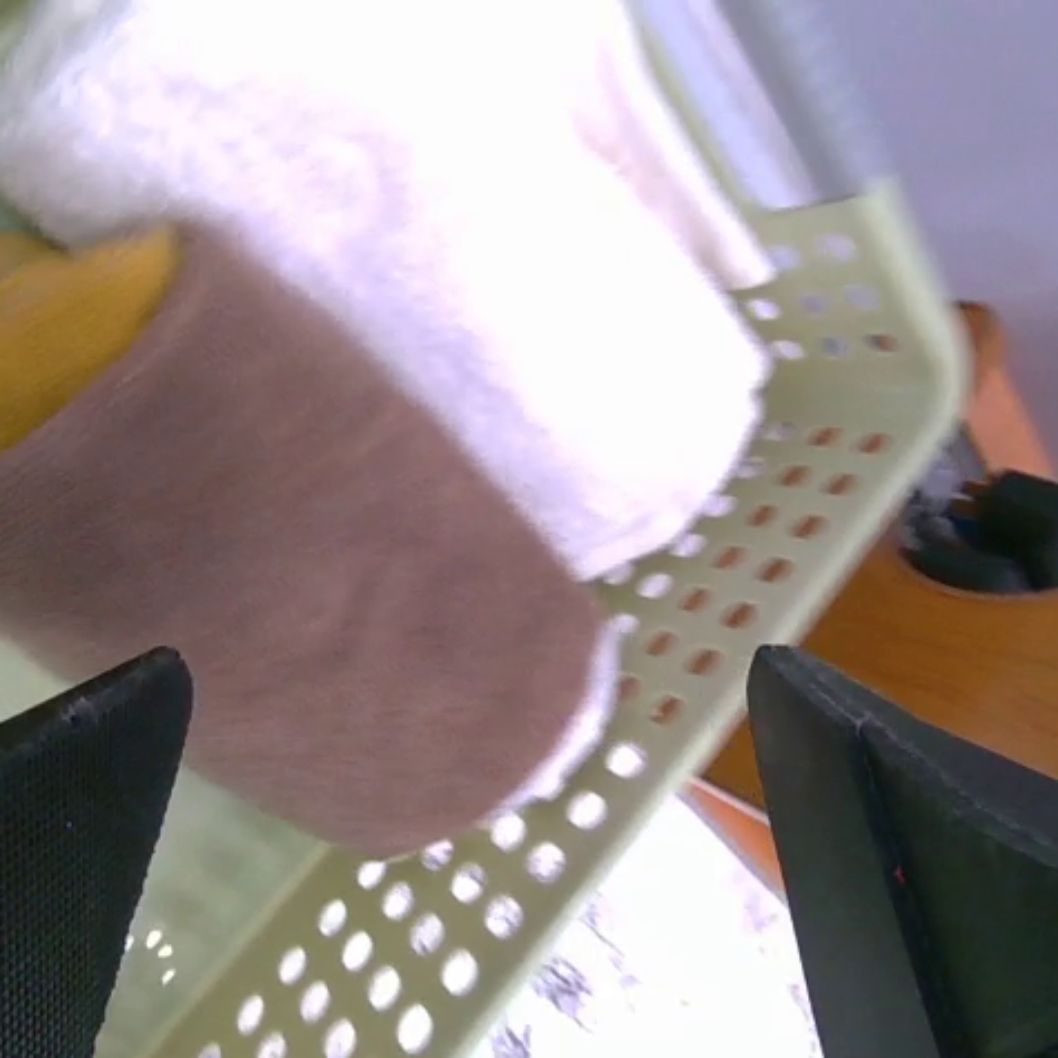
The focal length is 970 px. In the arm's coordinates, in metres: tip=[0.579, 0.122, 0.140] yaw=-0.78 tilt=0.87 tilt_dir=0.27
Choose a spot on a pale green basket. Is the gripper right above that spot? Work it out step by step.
Pale green basket: pixel (319, 956)
Where the gripper would land: (342, 605)
Error right in the image ~ 0.003 m
Error up in the image ~ -0.094 m
Image right, in the arm's axes = (cos(yaw), sin(yaw)) = (cos(-0.78), sin(-0.78)) = (0.711, -0.703)
Image up, in the arm's axes = (-sin(yaw), cos(yaw)) = (0.703, 0.711)
Move = error right * image right + error up * image up = 0.003 * (0.711, -0.703) + (-0.094) * (0.703, 0.711) = (-0.064, -0.069) m
Target = tip + move = (0.579, 0.122) + (-0.064, -0.069) = (0.515, 0.053) m
Distance to move = sqrt((-0.064)**2 + (-0.069)**2) = 0.094 m
Lined up (within 0.02 m)? 0.094 >= 0.02, so no
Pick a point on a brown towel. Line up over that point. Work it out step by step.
Brown towel: pixel (246, 517)
Where the gripper would land: (342, 605)
Error right in the image ~ -0.018 m
Error up in the image ~ 0.018 m
Image right, in the arm's axes = (cos(yaw), sin(yaw)) = (cos(-0.78), sin(-0.78)) = (0.711, -0.703)
Image up, in the arm's axes = (-sin(yaw), cos(yaw)) = (0.703, 0.711)
Move = error right * image right + error up * image up = -0.018 * (0.711, -0.703) + 0.018 * (0.703, 0.711) = (0.000, 0.025) m
Target = tip + move = (0.579, 0.122) + (0.000, 0.025) = (0.579, 0.147) m
Distance to move = sqrt(0.000**2 + 0.025**2) = 0.025 m
Lined up before the move (within 0.02 m)? 0.025 >= 0.02, so no
